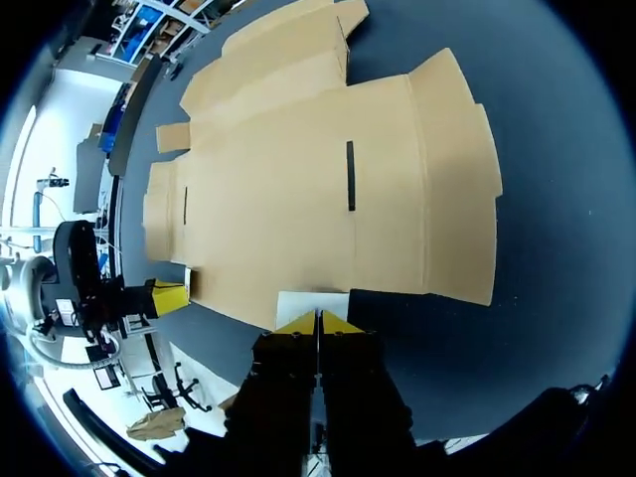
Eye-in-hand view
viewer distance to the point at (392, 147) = 4.3 inches
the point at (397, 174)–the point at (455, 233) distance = 1.8 inches
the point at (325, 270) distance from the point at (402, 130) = 3.9 inches
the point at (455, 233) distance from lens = 3.7 inches
